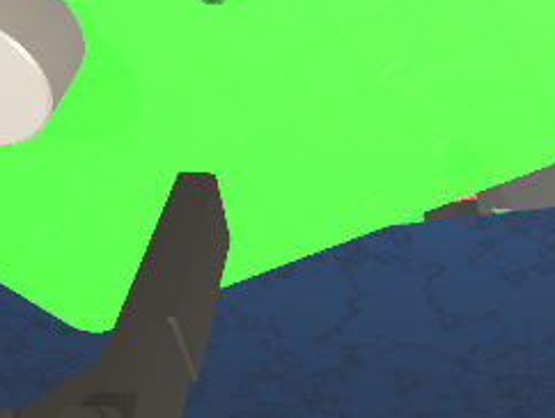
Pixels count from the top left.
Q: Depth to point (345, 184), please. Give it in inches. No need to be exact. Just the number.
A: 12
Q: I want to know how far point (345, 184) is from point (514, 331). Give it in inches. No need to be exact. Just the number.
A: 54
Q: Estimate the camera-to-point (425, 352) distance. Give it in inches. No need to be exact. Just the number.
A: 64
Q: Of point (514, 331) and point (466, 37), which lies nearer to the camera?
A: point (466, 37)
